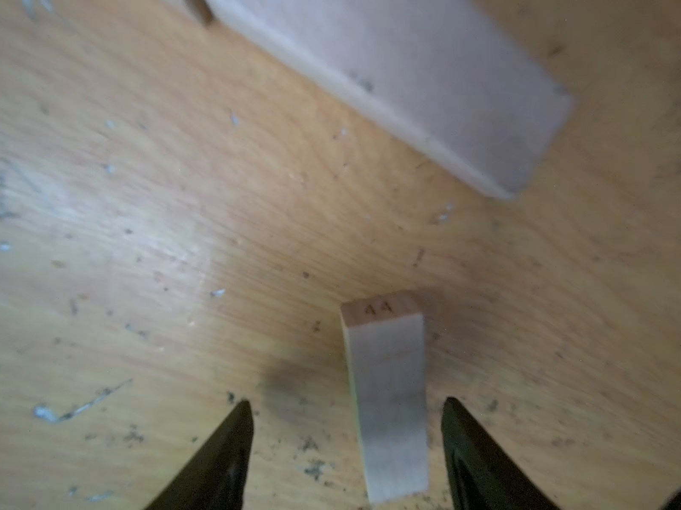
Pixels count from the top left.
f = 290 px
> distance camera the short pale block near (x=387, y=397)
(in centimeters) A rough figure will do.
9 cm
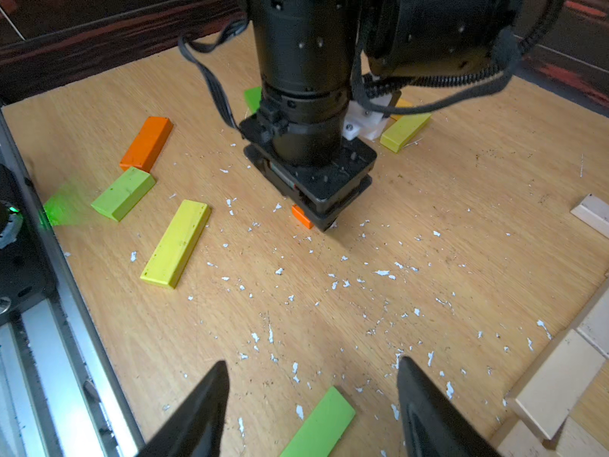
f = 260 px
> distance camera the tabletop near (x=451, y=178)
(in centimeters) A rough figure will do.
33 cm
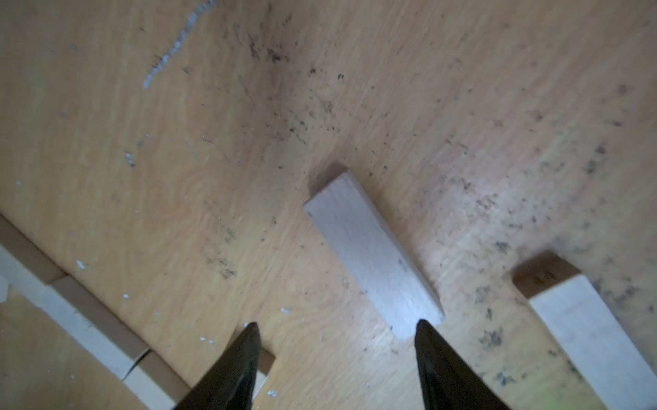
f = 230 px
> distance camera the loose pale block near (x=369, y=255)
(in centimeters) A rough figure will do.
12 cm
